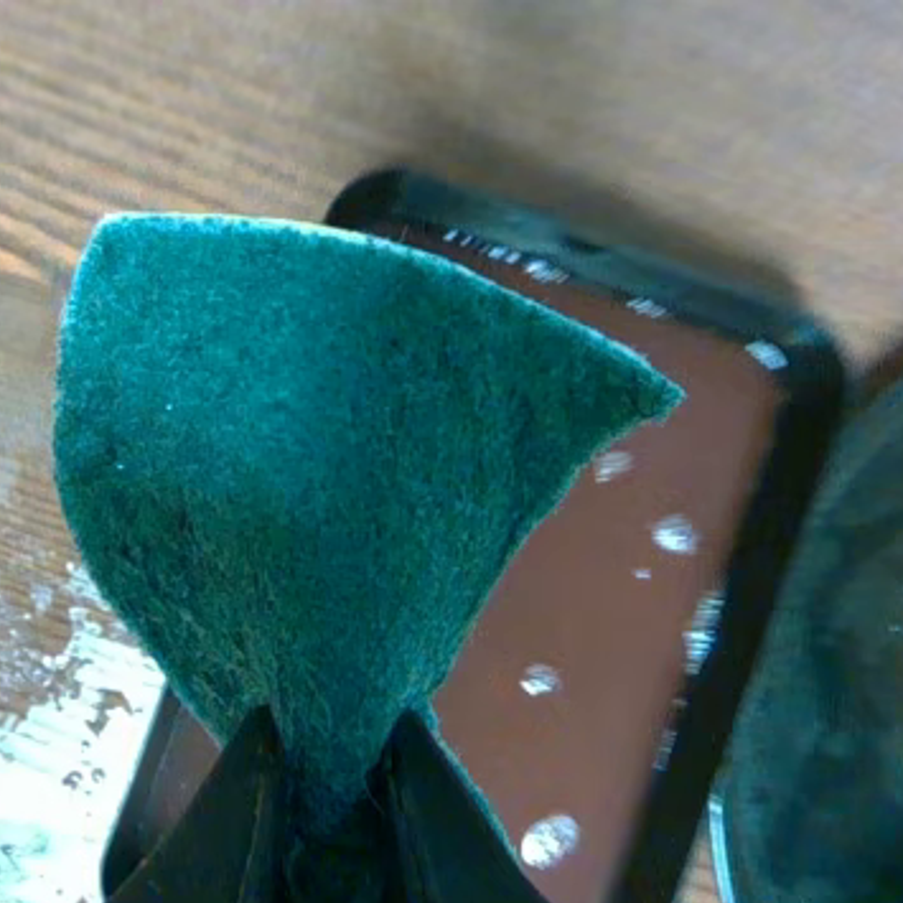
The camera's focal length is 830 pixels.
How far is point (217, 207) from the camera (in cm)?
31.2
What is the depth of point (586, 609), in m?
0.305
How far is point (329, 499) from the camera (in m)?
0.087
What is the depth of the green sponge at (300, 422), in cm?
9.3
